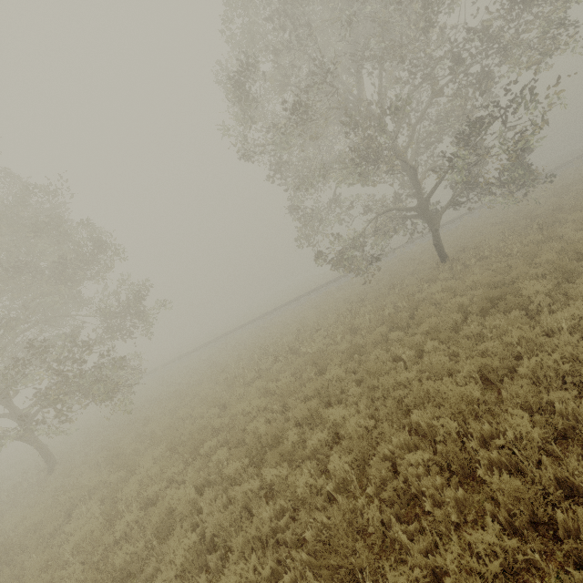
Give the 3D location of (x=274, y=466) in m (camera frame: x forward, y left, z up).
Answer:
(5.94, 0.34, -3.57)

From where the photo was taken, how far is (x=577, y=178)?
20.6 m

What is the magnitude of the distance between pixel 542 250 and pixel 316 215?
11.9 m

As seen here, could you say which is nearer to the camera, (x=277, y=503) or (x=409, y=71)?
(x=277, y=503)

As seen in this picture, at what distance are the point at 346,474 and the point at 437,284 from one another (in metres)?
9.02

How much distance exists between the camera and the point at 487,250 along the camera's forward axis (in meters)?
12.8

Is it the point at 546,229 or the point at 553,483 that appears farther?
the point at 546,229

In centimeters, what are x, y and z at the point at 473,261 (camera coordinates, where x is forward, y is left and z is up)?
(1255, -782, 127)

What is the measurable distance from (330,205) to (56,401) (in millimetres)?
16423

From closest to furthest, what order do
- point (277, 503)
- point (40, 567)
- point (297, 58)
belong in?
1. point (277, 503)
2. point (40, 567)
3. point (297, 58)

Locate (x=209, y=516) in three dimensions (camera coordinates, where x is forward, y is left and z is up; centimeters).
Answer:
(578, 162, -445)

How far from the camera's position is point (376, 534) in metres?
3.85

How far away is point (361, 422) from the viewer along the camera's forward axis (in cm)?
568

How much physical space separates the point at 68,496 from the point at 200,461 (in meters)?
5.91

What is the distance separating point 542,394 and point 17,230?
734 inches

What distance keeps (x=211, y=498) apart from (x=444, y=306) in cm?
884

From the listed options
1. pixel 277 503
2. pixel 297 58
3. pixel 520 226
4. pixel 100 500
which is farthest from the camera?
pixel 520 226

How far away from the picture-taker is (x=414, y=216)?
1590 cm

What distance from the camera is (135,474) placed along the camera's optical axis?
920cm

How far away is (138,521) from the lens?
698 centimetres

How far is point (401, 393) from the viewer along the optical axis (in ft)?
20.8

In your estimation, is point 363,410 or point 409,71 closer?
point 363,410

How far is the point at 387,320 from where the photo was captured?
36.4ft
